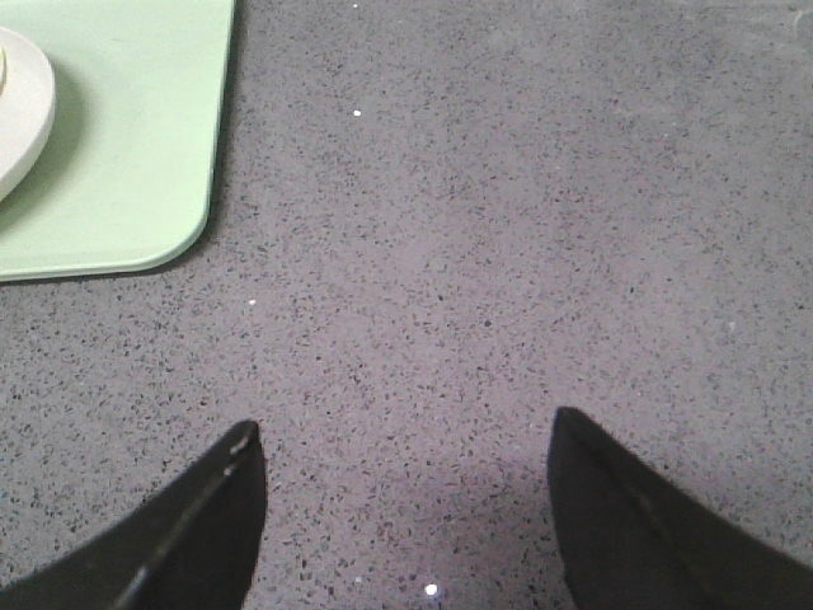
how far from the light-green tray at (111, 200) are the gripper tips right now
Report lengths in millimeters.
301mm
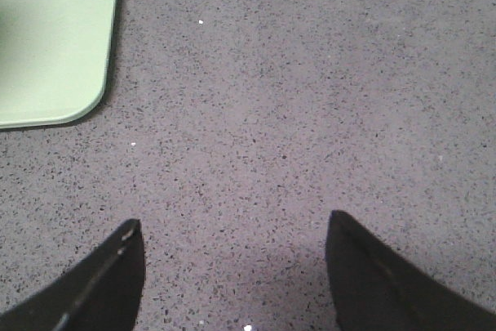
how far from the light-green tray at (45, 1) are the gripper tips right now
Report lengths in millimeters.
389mm
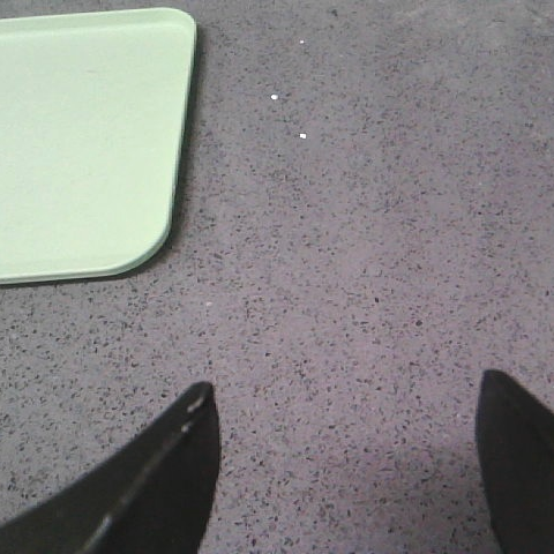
how far from the light-green tray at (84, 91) are the gripper tips right now
Report lengths in millimeters.
405mm
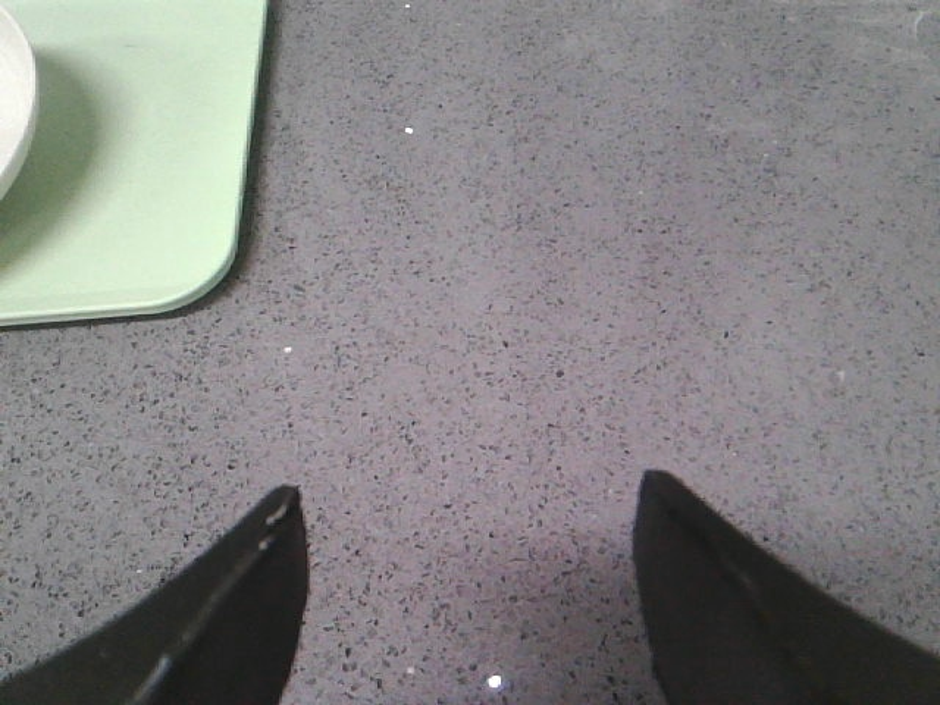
how far from the light-green tray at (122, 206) are the gripper tips right now
Report lengths in millimeters.
316mm
